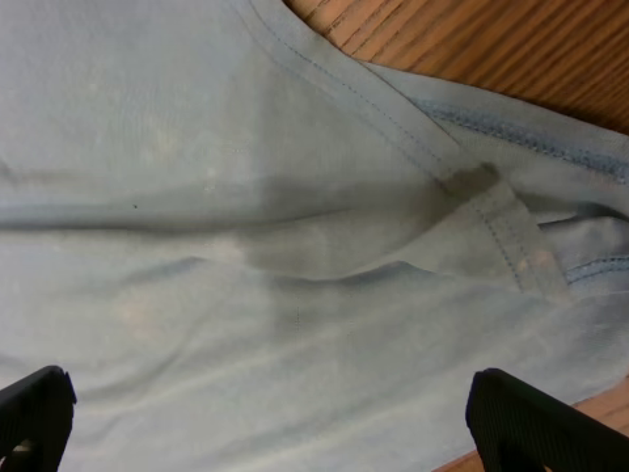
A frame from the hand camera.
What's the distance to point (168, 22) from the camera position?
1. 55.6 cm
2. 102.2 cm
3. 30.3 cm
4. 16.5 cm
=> 4
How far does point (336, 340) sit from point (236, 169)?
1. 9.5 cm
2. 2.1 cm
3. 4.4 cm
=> 1
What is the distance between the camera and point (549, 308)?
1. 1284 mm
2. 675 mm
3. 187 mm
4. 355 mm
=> 3
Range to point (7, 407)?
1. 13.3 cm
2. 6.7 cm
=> 2
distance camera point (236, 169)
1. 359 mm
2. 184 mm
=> 2
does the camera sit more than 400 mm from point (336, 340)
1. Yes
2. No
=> 2
